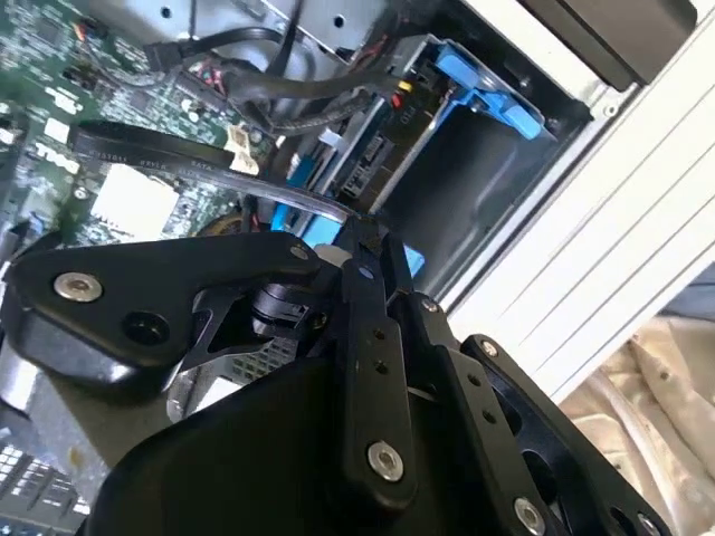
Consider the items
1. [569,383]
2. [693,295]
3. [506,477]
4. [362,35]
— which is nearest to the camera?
[506,477]

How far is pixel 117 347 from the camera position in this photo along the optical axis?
0.207ft

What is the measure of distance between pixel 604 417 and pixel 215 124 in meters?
0.64

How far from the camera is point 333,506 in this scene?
0.06 metres

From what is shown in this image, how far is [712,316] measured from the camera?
734 millimetres

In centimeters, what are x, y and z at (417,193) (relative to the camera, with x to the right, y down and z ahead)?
(3.8, -4.6, 27.7)

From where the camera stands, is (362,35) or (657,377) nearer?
(362,35)

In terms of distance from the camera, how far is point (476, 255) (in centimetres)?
19.1

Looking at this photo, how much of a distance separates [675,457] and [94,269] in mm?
738

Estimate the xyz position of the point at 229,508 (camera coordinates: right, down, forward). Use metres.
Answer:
(-0.016, 0.031, 0.056)

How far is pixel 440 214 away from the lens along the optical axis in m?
0.24

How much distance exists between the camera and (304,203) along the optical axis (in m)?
0.15

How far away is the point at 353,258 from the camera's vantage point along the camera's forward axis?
0.415 feet

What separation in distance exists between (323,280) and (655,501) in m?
0.64

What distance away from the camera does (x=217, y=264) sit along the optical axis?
3.57 inches

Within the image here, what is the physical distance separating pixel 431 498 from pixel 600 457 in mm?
44

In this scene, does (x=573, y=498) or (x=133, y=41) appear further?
(x=133, y=41)

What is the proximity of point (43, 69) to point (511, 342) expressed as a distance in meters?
0.42

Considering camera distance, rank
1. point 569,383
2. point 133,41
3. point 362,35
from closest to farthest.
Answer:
point 362,35 → point 133,41 → point 569,383

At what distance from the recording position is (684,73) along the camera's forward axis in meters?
0.32

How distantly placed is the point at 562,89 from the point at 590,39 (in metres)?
0.02

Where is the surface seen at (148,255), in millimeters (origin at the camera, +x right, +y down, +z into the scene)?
(-39, -2, 83)

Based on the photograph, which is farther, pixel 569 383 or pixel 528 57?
pixel 569 383
